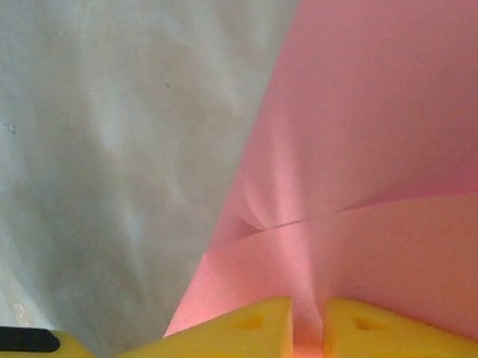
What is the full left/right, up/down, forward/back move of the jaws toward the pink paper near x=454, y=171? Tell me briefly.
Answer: Move 2.0 cm right, 3.5 cm up and 0.4 cm back.
